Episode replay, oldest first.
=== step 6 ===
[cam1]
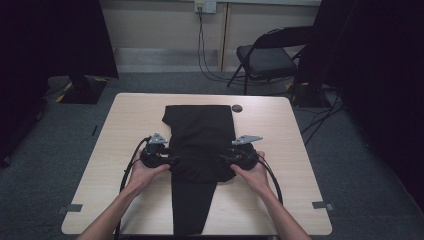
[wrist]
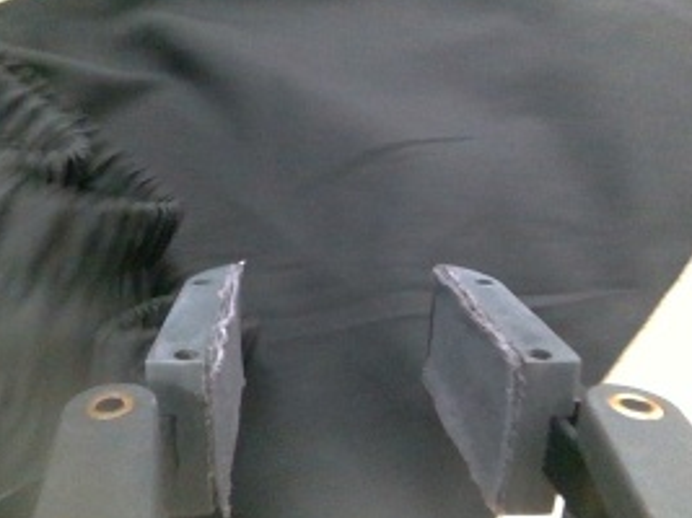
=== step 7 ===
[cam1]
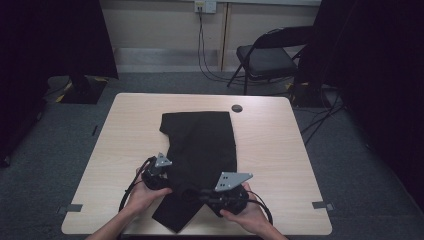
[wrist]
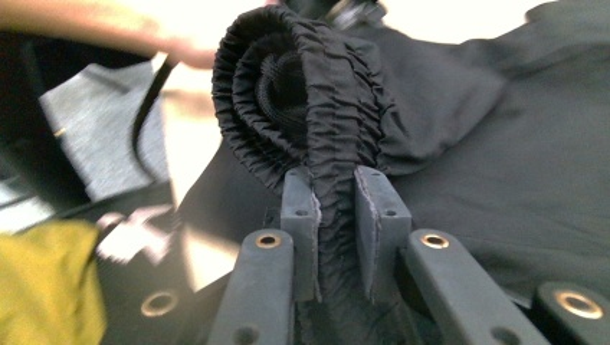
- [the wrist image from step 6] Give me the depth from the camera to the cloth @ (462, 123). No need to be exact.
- 18 cm
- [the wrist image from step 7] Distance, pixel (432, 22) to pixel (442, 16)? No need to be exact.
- 2 cm
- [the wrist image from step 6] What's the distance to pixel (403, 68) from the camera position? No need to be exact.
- 20 cm
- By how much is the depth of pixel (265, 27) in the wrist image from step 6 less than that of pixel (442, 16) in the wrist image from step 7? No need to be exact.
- 14 cm
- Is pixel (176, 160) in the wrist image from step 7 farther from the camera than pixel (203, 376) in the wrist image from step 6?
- yes
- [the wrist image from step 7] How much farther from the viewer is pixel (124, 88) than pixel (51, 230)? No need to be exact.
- 124 cm
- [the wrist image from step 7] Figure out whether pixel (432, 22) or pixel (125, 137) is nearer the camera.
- pixel (432, 22)
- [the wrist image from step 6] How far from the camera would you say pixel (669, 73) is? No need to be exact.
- 20 cm
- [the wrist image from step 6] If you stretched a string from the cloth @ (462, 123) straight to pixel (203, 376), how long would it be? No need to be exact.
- 14 cm
